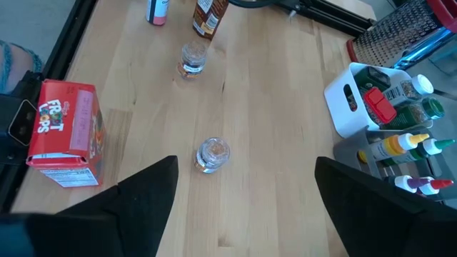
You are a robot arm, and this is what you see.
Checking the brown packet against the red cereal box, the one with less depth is the red cereal box.
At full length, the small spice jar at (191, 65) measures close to 6.1 centimeters.
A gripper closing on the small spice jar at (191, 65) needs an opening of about 3.6 centimeters.
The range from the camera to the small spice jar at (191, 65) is 36.2 centimeters.
